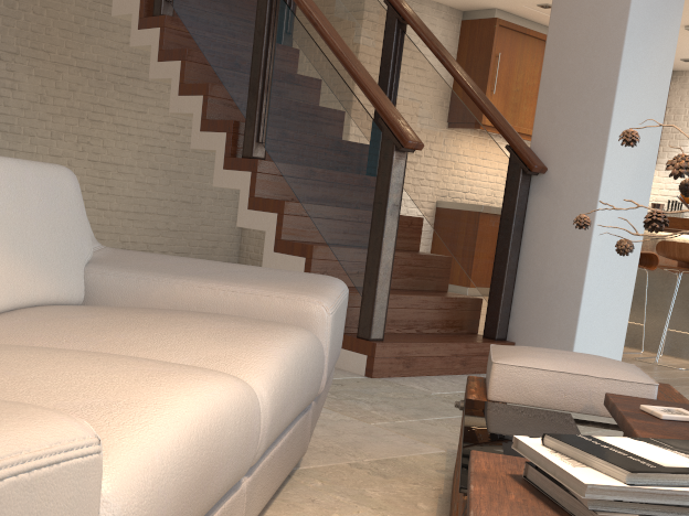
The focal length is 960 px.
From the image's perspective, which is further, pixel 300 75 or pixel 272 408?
pixel 300 75

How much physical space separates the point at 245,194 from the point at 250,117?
0.39m

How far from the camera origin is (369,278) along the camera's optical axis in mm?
4326

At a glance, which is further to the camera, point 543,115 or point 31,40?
point 31,40

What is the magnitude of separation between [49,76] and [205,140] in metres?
4.17

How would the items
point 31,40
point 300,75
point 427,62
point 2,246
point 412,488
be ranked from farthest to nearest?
point 31,40
point 427,62
point 300,75
point 412,488
point 2,246

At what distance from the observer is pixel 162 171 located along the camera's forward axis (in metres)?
9.77

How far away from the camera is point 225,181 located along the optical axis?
515cm

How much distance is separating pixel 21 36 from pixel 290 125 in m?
4.78

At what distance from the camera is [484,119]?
32.3ft

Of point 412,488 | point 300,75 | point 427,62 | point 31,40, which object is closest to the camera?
point 412,488

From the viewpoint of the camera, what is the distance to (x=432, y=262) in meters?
5.17

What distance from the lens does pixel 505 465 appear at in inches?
54.6

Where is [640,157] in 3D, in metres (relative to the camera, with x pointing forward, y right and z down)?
(4.83, 1.44, -0.48)

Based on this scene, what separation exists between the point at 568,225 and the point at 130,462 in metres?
3.88

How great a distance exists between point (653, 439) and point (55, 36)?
8426mm

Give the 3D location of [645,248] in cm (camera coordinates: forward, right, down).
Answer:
(676, 208, -6)

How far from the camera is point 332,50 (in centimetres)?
458

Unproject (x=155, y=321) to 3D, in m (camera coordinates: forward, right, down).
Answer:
(2.12, -0.42, 0.14)

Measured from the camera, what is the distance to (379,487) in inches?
100

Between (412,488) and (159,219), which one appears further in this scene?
(159,219)

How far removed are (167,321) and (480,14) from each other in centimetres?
840

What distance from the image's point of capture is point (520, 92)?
33.6ft
